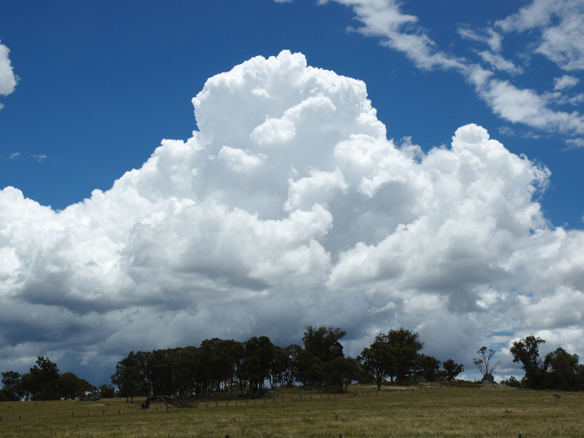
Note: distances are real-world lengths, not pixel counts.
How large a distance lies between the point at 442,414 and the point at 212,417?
30188 millimetres

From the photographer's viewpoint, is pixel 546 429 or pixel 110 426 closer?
pixel 546 429

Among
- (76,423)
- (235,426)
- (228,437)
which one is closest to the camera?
(228,437)

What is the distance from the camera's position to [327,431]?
47.3 m

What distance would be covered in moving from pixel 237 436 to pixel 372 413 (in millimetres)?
27822

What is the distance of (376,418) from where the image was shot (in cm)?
5829

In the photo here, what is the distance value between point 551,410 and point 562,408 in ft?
21.5

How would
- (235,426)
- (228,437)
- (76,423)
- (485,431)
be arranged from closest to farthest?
1. (228,437)
2. (485,431)
3. (235,426)
4. (76,423)

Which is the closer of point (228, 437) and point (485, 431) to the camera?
point (228, 437)

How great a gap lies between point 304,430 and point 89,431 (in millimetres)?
23600

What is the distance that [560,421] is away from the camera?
2127 inches

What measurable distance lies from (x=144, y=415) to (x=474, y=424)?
162 ft

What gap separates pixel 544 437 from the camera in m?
40.7

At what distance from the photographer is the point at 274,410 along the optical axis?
3045 inches

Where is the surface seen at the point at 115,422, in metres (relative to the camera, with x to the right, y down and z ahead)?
(-23.31, 26.96, 64.50)

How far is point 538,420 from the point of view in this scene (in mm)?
54808

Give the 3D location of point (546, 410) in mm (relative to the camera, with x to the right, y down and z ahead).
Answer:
(34001, 25779, 66356)

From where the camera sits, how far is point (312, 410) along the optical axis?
74.1 meters

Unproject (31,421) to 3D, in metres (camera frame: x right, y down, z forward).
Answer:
(-36.67, 28.67, 68.58)

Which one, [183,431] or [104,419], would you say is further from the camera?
[104,419]

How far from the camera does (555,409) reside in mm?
69214

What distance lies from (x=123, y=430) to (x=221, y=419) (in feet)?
47.8

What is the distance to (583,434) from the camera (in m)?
42.8
